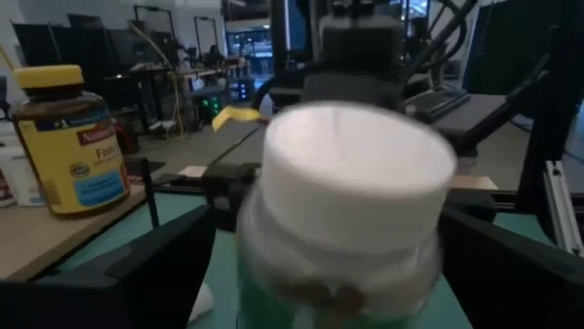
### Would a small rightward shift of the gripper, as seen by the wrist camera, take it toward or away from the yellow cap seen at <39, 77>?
away from

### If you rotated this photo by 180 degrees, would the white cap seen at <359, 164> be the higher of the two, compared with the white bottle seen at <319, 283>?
no

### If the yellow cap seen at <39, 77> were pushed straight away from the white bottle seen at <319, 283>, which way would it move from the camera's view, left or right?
left

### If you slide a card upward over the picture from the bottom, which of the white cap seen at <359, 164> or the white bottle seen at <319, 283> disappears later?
the white cap

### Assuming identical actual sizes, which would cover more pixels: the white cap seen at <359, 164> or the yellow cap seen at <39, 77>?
the white cap

